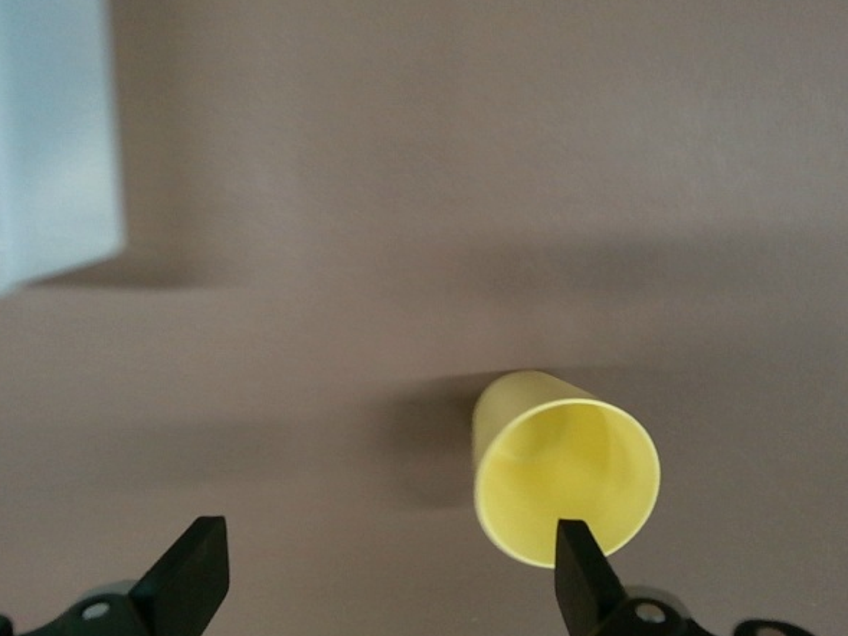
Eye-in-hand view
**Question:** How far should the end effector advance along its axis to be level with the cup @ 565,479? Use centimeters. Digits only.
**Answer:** 11.4

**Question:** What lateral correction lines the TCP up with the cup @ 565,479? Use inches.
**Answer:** right 3.1

